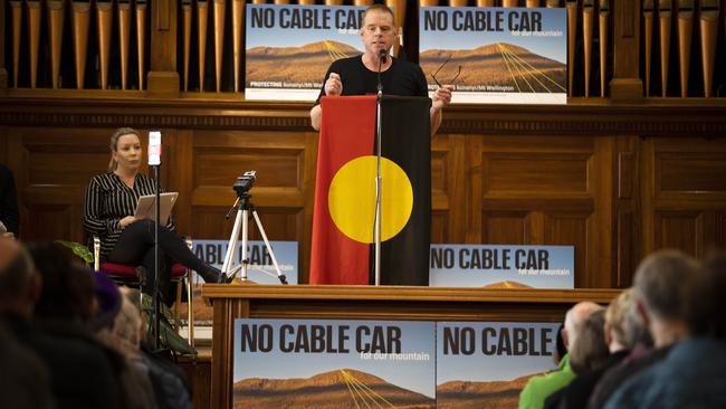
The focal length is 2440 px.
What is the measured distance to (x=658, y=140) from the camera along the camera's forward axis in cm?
1745

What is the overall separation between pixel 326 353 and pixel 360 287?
1.19ft

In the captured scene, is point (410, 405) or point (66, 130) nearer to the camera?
point (410, 405)

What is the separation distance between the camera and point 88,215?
14.8 meters

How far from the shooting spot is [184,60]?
1747 centimetres

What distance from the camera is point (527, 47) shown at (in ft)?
55.6

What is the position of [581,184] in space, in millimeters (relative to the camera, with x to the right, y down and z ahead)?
(1558, -139, 17378)

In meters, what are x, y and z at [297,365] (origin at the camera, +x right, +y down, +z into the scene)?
(-0.29, 0.70, 10.63)

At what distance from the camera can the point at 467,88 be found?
16989 mm

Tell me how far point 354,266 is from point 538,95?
5402 mm

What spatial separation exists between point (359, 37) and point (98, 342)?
1127 centimetres

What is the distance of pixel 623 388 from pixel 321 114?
667 centimetres

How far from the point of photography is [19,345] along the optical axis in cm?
496

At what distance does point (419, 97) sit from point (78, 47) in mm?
5924

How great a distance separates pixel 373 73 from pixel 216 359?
2.49 meters

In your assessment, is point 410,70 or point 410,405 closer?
point 410,405

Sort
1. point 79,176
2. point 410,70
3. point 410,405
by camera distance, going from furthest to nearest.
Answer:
point 79,176 > point 410,70 > point 410,405

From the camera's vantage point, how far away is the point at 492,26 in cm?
1700

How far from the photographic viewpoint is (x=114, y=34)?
703 inches

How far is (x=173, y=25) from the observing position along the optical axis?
57.3ft

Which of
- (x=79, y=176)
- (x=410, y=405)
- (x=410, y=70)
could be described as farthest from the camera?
(x=79, y=176)

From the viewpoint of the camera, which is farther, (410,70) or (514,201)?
(514,201)

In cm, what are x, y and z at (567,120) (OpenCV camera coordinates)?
(145, -60, 1723)
